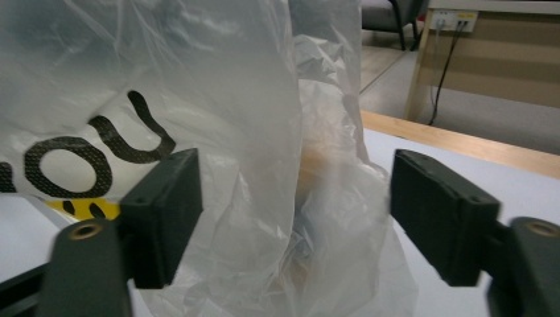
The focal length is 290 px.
Question: What's the distance to the spot at pixel (489,200) from the camera position (inches)?
Answer: About 2.7 in.

Question: For this photo, is the spot at pixel (489,77) or the spot at pixel (462,161) closer to the camera?
Answer: The spot at pixel (462,161).

Question: Who's farther from the camera here, the spot at pixel (374,103) or the spot at pixel (507,238)?
Answer: The spot at pixel (374,103).

Question: Can you see whether the spot at pixel (439,284) or the spot at pixel (522,46) is farther from the camera?
Answer: The spot at pixel (522,46).

Question: The spot at pixel (522,46) to the spot at pixel (489,77), how far (inches)?
Answer: About 6.0 in.

